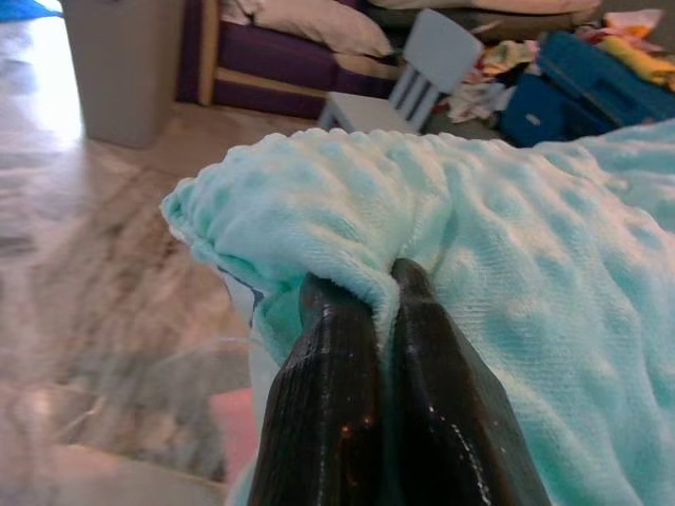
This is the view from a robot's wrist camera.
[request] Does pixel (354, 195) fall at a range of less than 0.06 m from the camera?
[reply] no
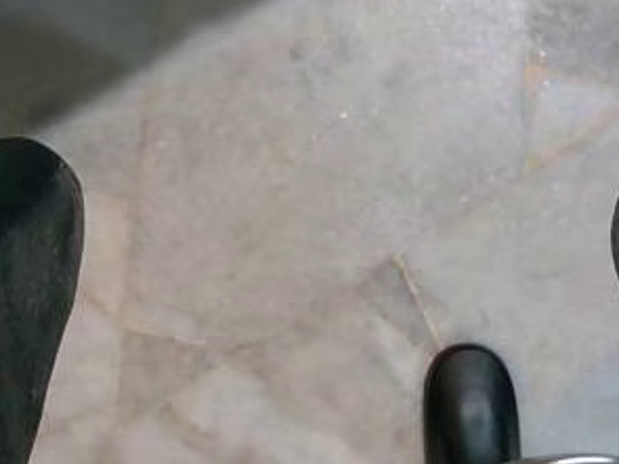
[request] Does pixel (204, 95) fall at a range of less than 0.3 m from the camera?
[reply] no
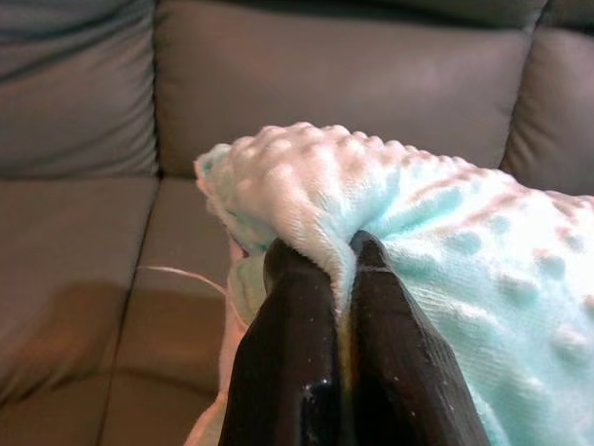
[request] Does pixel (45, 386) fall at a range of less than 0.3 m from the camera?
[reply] no
